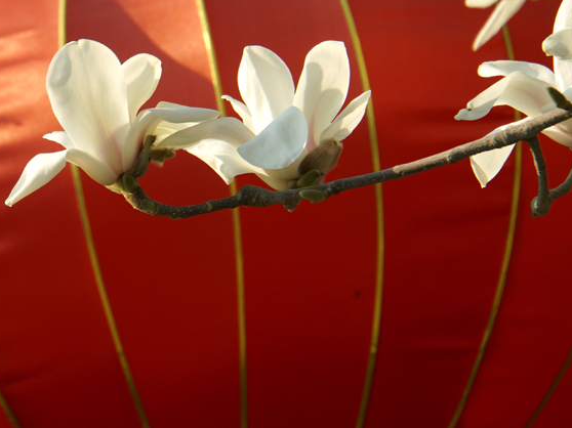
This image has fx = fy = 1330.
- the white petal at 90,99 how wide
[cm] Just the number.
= 3.8
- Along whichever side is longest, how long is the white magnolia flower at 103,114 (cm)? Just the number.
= 10.3
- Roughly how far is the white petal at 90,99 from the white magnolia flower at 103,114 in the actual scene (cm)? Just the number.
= 1.0
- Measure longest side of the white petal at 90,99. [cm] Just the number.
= 7.0
